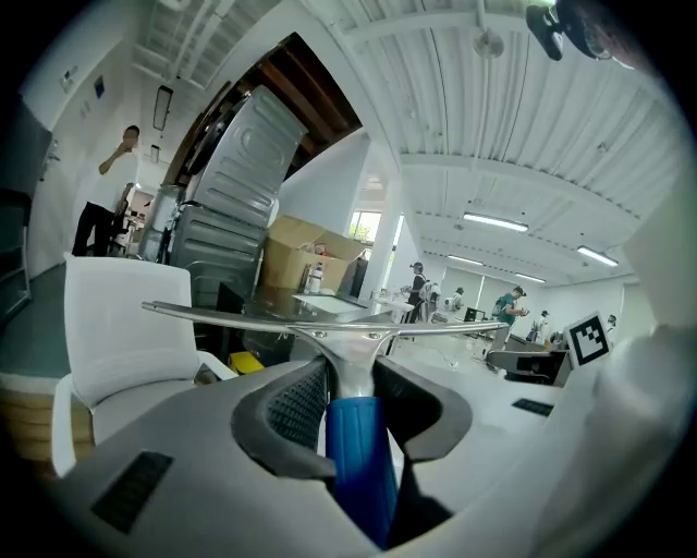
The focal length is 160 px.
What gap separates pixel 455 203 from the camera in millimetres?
3046

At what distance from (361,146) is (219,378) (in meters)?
2.572

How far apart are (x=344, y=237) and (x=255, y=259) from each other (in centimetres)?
96.5

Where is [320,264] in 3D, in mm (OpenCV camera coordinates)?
(-201, -98, 1159)

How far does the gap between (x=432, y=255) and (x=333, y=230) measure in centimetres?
405.8

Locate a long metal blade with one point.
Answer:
(337, 331)

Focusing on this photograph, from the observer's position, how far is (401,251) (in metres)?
4.304

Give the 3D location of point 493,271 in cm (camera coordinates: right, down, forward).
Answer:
(440.0, -18.4, 405.6)

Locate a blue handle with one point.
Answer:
(358,459)

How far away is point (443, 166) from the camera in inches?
75.22

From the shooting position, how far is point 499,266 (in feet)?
12.772

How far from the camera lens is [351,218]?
182.1cm

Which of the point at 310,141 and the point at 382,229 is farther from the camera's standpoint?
the point at 382,229

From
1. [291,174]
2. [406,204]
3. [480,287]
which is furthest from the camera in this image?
[480,287]

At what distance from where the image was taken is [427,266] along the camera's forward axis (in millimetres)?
4822

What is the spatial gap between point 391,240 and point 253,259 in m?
2.025

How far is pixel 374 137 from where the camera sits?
172.7cm

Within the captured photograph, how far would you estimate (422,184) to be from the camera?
284.7cm

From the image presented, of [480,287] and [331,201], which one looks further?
[480,287]
